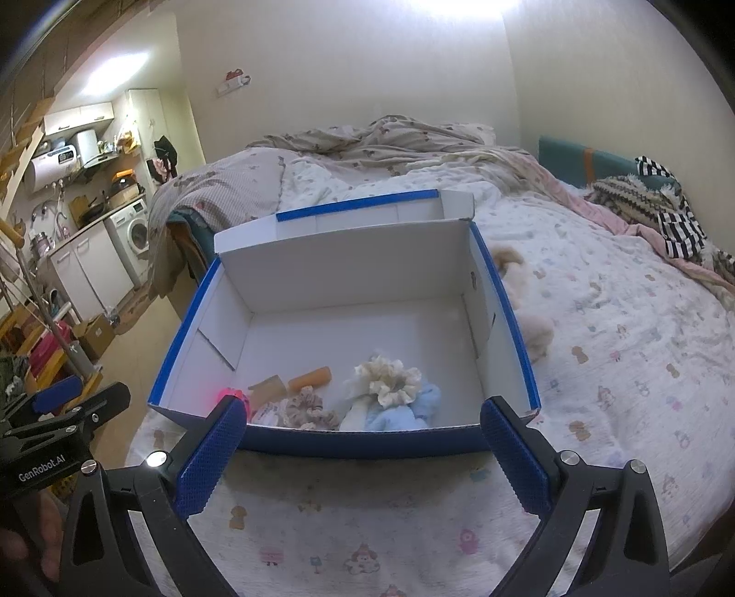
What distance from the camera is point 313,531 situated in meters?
0.205

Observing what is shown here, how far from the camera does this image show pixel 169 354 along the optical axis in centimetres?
24.3

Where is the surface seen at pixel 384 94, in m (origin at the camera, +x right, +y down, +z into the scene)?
(0.111, -1.319, 1.276)

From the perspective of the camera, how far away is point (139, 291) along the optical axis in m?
2.107

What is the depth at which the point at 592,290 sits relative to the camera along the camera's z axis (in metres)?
0.385

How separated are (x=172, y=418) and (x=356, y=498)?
197 millimetres

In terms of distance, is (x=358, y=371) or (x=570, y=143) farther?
(x=570, y=143)

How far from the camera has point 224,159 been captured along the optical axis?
98.6 cm

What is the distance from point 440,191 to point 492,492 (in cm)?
50.0

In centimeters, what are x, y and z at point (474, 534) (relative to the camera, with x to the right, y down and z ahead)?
(9.5, 18.7, 17.9)

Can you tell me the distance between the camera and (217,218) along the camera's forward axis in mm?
593

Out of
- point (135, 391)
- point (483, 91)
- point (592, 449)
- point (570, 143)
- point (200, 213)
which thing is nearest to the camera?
point (592, 449)

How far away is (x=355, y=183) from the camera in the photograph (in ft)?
4.005

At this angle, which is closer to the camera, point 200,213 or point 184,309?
point 200,213

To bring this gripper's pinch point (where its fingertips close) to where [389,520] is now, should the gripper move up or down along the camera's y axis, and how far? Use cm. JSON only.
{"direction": "down", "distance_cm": 14.5}

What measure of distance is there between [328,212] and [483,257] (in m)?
0.370

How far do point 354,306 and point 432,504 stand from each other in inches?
10.95

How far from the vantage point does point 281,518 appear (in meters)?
0.215

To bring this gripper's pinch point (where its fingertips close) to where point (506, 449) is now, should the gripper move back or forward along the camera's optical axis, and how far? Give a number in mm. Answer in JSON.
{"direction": "back", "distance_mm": 49}

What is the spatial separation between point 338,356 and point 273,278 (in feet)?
0.460

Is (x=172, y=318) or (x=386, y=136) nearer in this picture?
(x=386, y=136)

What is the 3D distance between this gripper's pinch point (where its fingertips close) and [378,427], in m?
0.128

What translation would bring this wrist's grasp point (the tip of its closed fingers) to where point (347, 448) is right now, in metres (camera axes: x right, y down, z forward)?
(-0.016, 0.073, 0.091)

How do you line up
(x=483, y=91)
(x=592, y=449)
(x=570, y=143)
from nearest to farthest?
(x=592, y=449) → (x=570, y=143) → (x=483, y=91)

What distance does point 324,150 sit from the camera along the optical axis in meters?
1.381

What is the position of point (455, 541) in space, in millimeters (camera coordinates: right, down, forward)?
(77, 191, 178)

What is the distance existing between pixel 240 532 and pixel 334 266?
1.084ft
